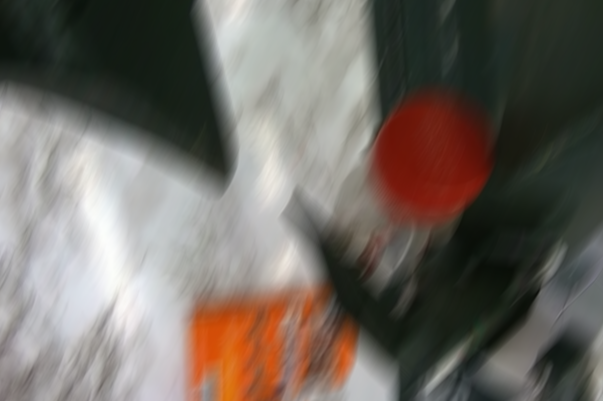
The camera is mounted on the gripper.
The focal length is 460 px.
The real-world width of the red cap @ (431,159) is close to 1.6 inches.
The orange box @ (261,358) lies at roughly 18.1 inches from the camera.
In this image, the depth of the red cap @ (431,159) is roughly 5.7 inches.
